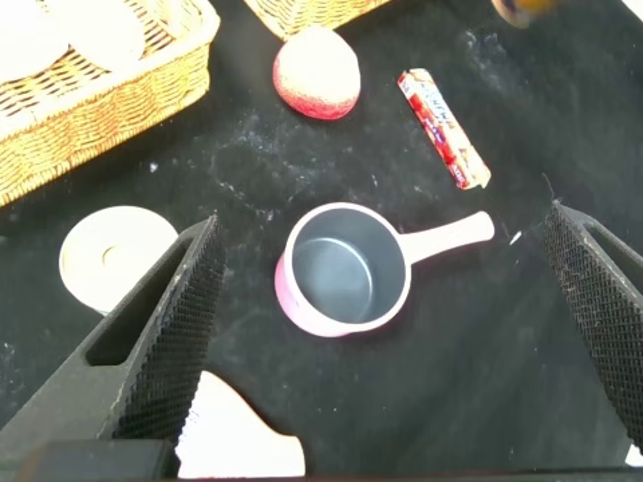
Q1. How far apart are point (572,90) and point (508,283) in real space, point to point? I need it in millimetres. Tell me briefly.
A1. approx 291 millimeters

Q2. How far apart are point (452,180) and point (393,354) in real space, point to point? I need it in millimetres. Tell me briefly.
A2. approx 177 millimeters

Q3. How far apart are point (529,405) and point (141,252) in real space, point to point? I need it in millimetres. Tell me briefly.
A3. approx 318 millimeters

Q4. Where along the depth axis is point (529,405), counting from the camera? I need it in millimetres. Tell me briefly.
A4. Maybe 345 millimeters.

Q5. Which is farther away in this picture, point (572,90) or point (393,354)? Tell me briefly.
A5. Point (572,90).

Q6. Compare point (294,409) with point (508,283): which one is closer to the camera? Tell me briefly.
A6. The closer one is point (294,409).

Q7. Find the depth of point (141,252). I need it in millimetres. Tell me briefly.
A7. Depth: 269 millimeters.

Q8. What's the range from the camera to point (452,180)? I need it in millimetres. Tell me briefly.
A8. Point (452,180) sits about 404 millimeters away.

